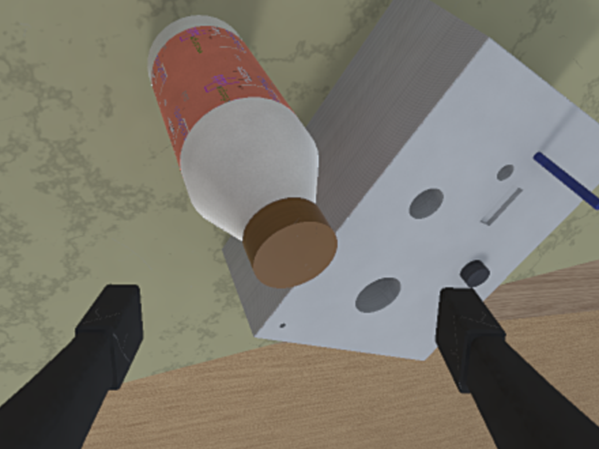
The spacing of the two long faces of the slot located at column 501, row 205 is 1.2 centimetres.
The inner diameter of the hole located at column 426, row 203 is 2.2 centimetres.
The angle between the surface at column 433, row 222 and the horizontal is 1 deg.
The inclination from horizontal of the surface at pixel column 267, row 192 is 66 deg.
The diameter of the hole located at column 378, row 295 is 3.2 centimetres.
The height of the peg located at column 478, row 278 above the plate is 0.9 centimetres.
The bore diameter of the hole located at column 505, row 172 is 1.2 centimetres.
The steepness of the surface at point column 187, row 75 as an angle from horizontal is 90 deg.
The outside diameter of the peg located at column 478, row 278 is 1.7 centimetres.
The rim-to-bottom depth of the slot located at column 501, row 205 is 0.3 centimetres.
